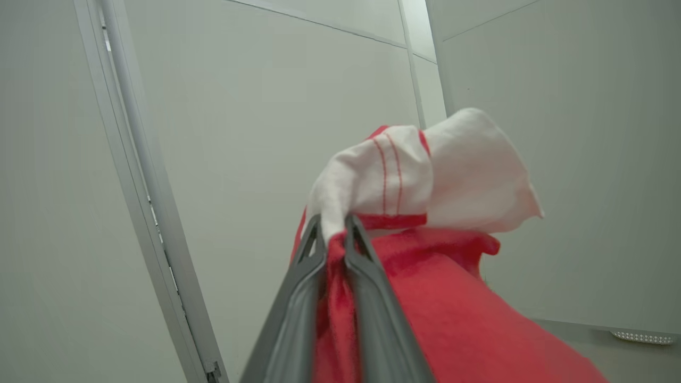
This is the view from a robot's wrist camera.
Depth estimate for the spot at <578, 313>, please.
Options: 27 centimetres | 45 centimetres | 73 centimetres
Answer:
73 centimetres
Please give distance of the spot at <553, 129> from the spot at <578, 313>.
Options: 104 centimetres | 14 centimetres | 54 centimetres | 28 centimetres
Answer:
54 centimetres
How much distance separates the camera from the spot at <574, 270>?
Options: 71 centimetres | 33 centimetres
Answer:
71 centimetres
